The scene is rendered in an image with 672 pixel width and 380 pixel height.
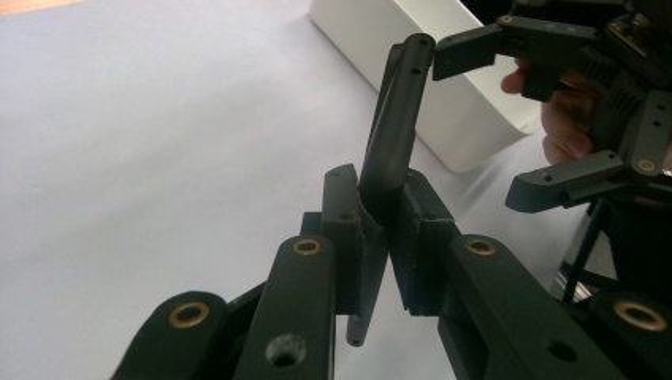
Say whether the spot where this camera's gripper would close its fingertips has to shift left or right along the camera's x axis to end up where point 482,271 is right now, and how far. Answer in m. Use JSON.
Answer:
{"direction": "right", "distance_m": 0.017}

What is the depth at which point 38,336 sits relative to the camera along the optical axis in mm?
194

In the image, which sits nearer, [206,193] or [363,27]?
[206,193]

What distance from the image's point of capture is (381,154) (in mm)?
95

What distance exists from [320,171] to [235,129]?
3.33 inches

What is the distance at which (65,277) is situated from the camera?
0.21m

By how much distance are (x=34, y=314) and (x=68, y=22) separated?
23.4cm

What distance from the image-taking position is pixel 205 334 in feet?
0.17

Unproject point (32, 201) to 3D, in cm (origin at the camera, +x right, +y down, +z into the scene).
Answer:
(-19.6, 0.8, 22.0)

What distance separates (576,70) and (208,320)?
0.709ft

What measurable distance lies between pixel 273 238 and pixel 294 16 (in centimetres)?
26.8

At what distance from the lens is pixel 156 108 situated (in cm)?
28.1

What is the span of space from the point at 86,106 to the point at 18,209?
0.09 m

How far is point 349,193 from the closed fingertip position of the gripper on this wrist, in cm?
2.4

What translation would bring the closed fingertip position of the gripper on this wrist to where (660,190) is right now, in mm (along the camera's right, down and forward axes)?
(123, -6, 28)

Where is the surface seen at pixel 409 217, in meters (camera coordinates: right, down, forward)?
(0.018, 0.007, 0.083)

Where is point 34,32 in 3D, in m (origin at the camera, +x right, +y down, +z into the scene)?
(-0.237, -0.124, 0.270)

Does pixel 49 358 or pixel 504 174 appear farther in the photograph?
pixel 504 174

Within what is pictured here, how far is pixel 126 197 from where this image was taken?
243 millimetres

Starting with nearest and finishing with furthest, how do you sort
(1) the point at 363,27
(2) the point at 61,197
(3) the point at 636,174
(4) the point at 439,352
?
(3) the point at 636,174 < (2) the point at 61,197 < (4) the point at 439,352 < (1) the point at 363,27

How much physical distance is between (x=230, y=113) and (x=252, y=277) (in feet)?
0.48

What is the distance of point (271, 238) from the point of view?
271mm

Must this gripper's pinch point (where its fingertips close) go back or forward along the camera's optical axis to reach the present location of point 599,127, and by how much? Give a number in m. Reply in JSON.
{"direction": "forward", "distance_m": 0.076}

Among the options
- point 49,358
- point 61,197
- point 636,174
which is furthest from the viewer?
point 61,197

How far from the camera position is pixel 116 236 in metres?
0.23

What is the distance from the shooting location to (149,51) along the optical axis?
302mm

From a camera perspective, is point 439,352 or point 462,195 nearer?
point 439,352
